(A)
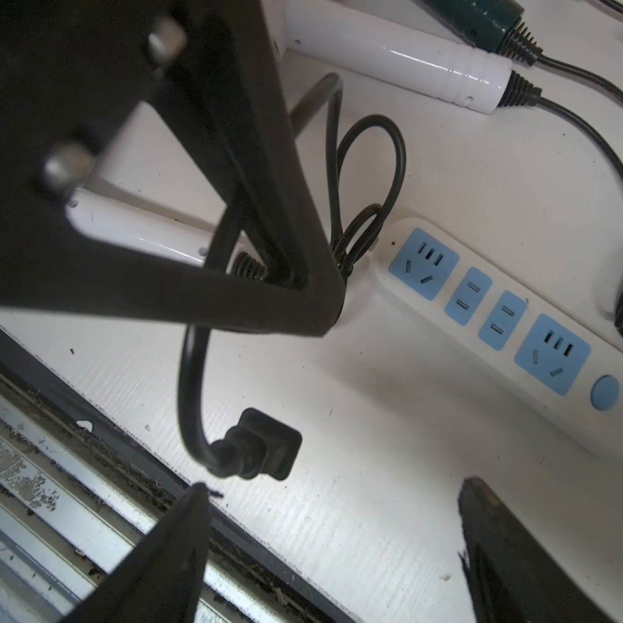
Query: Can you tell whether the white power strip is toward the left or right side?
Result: right
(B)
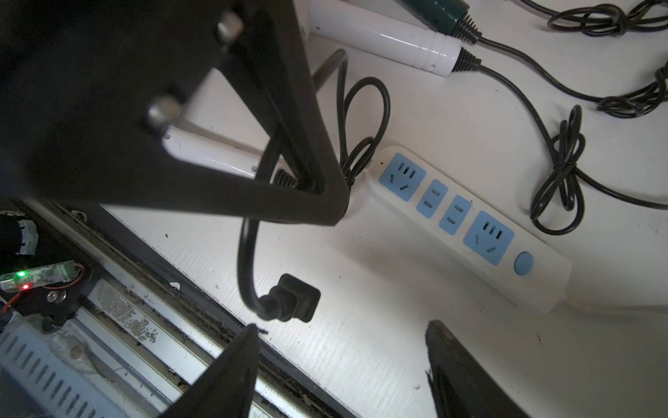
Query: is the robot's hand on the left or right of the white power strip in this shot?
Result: left
